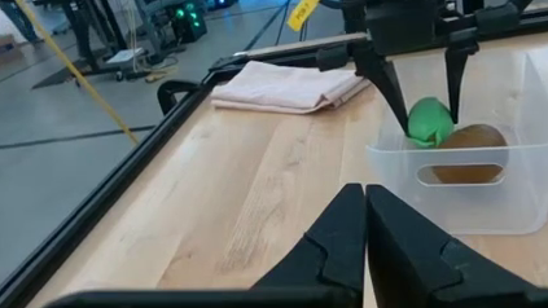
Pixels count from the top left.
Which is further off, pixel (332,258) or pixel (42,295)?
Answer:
pixel (42,295)
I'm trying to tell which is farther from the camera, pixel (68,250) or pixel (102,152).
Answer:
pixel (102,152)
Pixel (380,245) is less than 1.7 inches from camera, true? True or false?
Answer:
False
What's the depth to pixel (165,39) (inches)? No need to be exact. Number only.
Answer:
177
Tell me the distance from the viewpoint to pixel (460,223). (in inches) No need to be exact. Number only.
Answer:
12
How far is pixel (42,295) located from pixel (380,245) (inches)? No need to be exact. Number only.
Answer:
15
